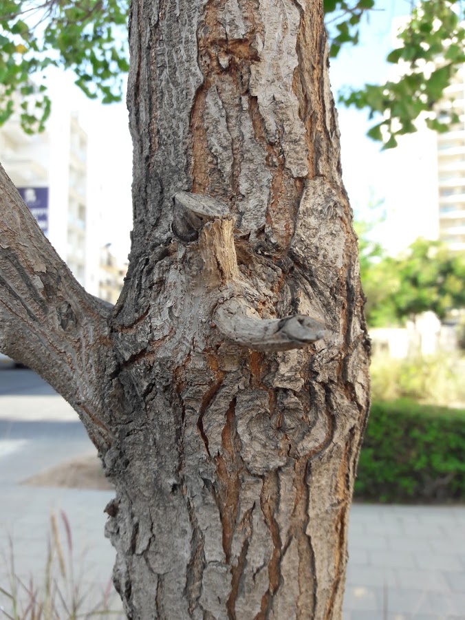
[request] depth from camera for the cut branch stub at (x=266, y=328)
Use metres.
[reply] 0.803m, roughly.
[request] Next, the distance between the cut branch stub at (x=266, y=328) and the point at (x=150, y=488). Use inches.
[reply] Around 9.4in.
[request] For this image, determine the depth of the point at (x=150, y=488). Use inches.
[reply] Estimated at 35.9in.
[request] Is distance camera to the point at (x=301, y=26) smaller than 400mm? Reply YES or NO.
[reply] NO
